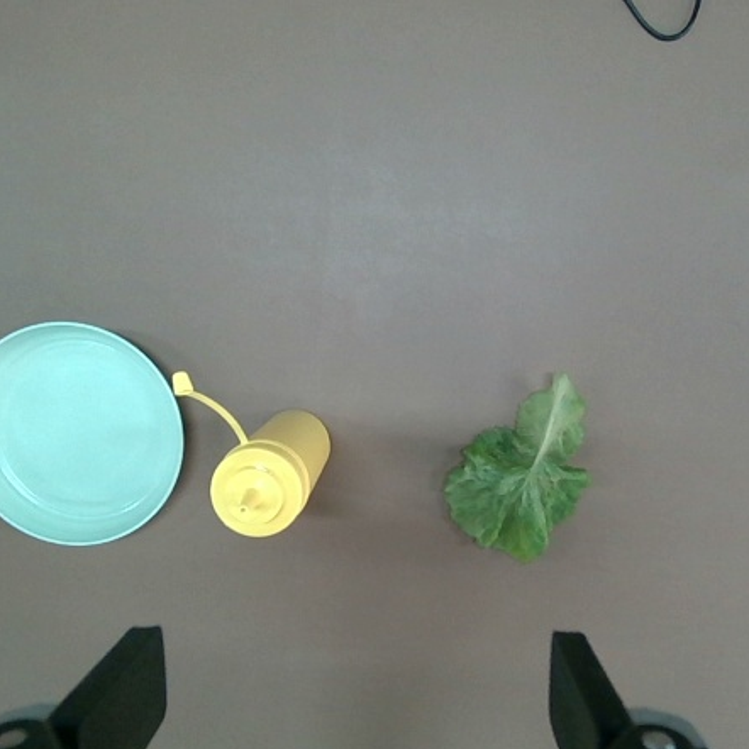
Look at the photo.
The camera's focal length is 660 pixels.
Input: Compute the lateral displacement of the yellow plastic squeeze bottle from the center of the fingertips.
A: left by 7.9 cm
B: right by 7.9 cm
Output: A
Input: How far from the camera would you say the leaf is?
A: 89.0 cm
B: 58.3 cm
C: 207.6 cm
D: 136.0 cm
Output: B
Input: The leaf, left or right of the fingertips, and how much?
A: right by 11.0 cm
B: left by 11.0 cm
Output: A
Input: Is the gripper going to be short of the yellow plastic squeeze bottle even after moving 35 cm in the direction it points?
A: No
B: Yes
Output: A
